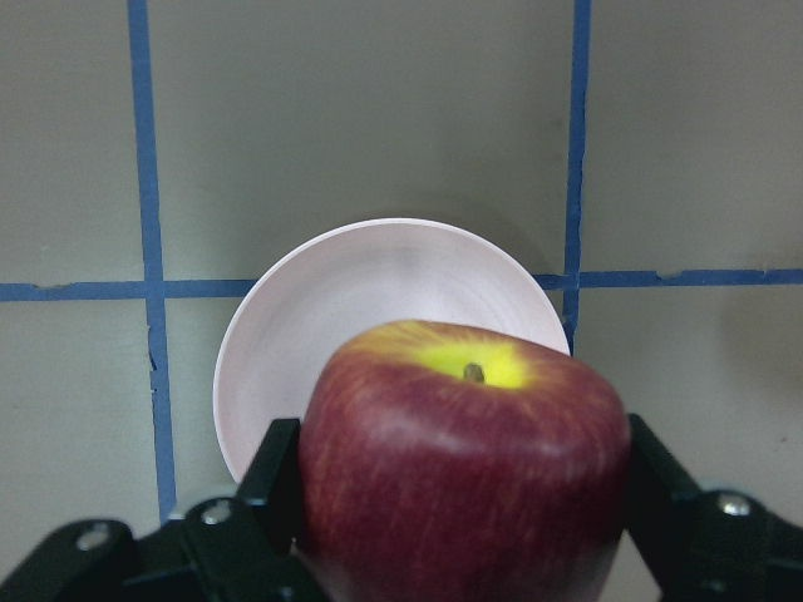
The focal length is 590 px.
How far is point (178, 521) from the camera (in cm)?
10.2
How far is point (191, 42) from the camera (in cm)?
30.7
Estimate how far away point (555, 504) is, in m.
0.103
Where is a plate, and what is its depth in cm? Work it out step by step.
Position in the image: (364, 275)
Endpoints: (213, 383), (519, 264)
Apparent size = √((519 − 213)² + (383 − 264)²) = 328 px
True size ≈ 17.2 cm
Distance from the camera = focal length × true size ÷ apparent size = 590 × 17.2 ÷ 328 = 30.9 cm
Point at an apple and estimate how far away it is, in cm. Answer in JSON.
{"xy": [464, 450], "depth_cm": 10.4}
